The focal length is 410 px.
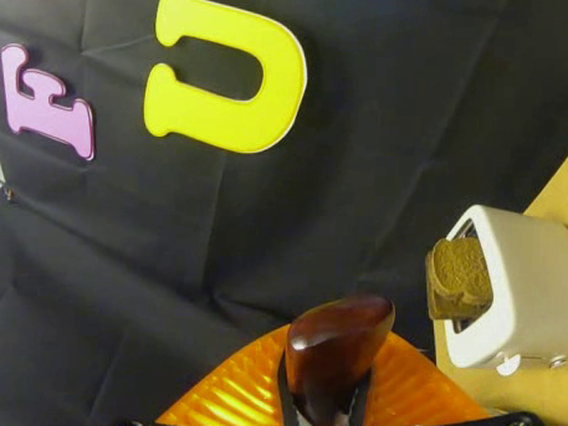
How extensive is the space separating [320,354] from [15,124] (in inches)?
40.58

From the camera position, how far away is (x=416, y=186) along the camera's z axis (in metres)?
0.72

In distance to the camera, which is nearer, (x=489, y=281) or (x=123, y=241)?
(x=489, y=281)

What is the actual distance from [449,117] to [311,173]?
0.28 m

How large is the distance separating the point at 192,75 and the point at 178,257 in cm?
46.1

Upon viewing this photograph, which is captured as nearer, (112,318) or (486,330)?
(486,330)

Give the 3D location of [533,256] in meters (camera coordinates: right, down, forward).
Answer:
(0.276, 0.066, 0.388)

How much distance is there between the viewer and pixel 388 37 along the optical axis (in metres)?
0.57

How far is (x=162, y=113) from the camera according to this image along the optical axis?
74.9cm

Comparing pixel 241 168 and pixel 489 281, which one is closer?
pixel 489 281

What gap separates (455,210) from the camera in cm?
73.7

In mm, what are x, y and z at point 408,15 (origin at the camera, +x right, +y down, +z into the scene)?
(192, -345, 533)

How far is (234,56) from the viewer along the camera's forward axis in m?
0.65

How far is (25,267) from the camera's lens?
3.071ft

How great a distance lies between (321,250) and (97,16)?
2.375ft

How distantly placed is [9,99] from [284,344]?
101.9 centimetres

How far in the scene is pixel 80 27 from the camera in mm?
675

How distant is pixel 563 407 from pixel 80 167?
103.9cm

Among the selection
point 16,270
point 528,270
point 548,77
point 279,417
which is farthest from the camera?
point 16,270

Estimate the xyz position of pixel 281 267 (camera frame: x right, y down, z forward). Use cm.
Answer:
(-0.7, 14.0, 89.5)

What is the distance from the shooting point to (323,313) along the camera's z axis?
4.00 inches

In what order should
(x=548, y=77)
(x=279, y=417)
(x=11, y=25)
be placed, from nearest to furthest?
1. (x=279, y=417)
2. (x=548, y=77)
3. (x=11, y=25)

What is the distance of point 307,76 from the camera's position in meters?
0.64
